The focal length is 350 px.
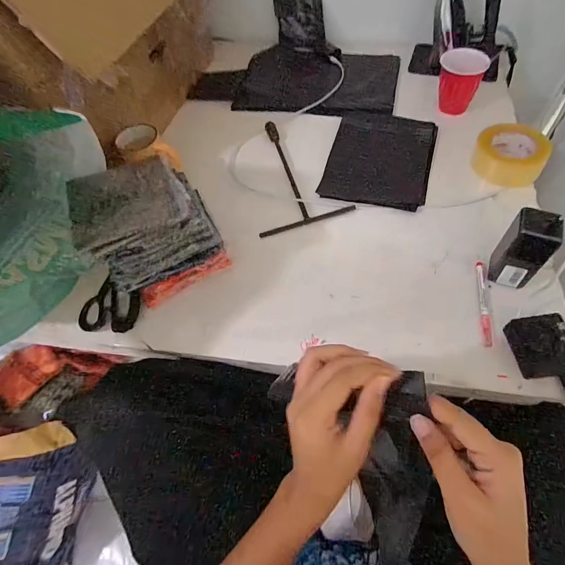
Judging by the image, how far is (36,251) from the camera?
1.859 feet

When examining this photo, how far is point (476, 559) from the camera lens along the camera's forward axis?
23.1 cm

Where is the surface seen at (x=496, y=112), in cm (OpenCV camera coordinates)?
(48.6, -38.7, 70.2)

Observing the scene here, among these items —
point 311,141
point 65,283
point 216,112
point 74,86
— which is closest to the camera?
point 65,283

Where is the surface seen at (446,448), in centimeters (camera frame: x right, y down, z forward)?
(11.8, 11.7, 24.4)

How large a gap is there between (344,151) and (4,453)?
887mm

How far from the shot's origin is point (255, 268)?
596 mm

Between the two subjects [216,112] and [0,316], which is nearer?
[0,316]

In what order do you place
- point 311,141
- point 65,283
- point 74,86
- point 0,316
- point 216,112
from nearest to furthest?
point 0,316, point 65,283, point 74,86, point 311,141, point 216,112

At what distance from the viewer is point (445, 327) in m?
0.49

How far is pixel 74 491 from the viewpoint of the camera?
931 millimetres

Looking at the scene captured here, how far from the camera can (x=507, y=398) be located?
1.447 ft

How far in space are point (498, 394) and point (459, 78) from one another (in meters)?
0.61

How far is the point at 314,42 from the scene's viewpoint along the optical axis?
2.928ft

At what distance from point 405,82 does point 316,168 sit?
1.207 ft

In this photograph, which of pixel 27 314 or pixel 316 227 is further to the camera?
pixel 316 227

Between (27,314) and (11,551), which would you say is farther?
(11,551)

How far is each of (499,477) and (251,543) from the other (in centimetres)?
20.6

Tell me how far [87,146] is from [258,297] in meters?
0.31

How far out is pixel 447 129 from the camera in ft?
2.26

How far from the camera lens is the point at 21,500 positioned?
841mm

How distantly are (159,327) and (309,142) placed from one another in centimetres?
46.6

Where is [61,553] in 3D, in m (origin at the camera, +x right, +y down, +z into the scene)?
(-0.542, 0.673, 1.009)
